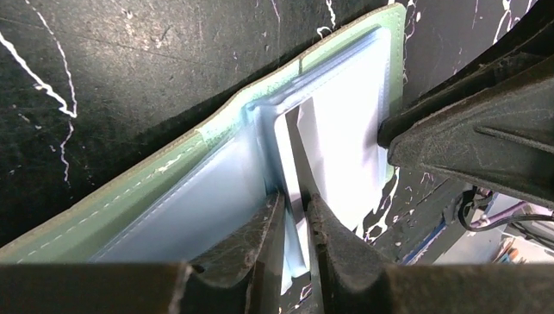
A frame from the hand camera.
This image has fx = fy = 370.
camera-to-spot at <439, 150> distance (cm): 14.5
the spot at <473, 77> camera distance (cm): 15.4
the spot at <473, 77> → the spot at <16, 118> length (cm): 15.9
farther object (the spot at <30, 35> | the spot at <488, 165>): spot at <488, 165>
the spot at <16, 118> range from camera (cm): 8.1
